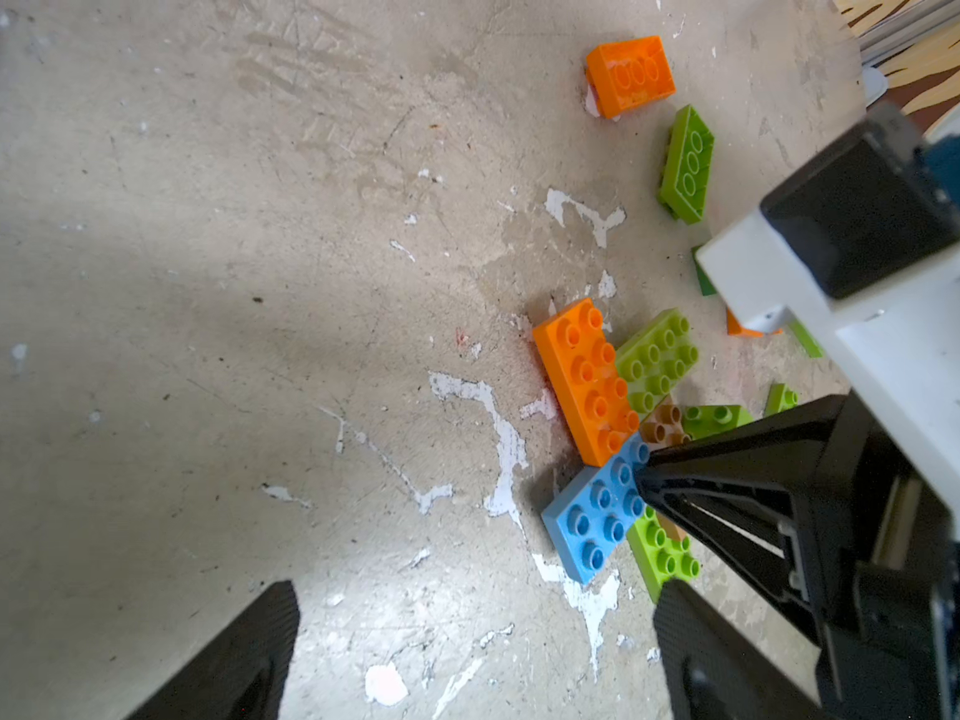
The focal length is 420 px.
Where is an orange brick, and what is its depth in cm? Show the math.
Position in the image: (577, 352)
Edges: (561, 310), (615, 453)
Span in the image = sqrt((615 - 561)**2 + (453 - 310)**2) = 153 px
Physical span ~ 6.4 cm
Depth = focal length * physical span / span in the image = 420 * 6.4 / 153 = 17.6 cm
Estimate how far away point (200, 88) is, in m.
0.125
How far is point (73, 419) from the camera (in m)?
0.104
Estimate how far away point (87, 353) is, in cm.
10.6
